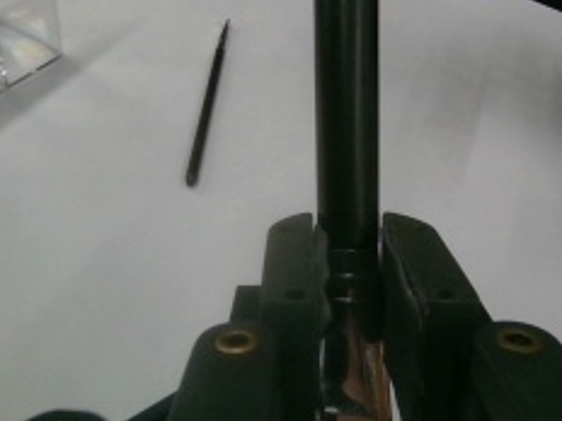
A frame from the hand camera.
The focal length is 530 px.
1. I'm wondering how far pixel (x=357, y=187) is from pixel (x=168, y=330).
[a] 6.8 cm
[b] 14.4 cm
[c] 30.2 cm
b
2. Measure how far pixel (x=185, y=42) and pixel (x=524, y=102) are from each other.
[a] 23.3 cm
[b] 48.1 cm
a
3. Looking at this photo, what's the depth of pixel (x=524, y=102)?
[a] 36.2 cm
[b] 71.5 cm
a
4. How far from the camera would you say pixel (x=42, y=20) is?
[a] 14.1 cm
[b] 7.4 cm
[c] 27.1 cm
c
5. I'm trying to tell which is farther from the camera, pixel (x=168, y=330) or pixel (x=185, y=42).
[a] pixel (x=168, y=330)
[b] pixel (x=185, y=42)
b
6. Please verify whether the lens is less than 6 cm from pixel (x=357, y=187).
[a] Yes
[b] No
b
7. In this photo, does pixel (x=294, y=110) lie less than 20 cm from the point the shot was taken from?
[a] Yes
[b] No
b
